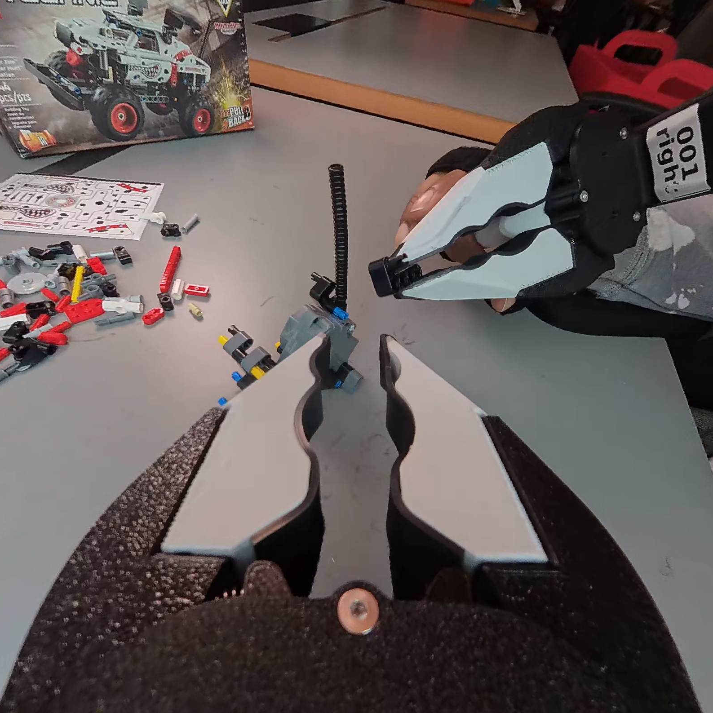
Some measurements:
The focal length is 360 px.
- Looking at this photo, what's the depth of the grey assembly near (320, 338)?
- Estimated at 5.1 in.
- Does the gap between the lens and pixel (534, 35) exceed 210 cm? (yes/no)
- No
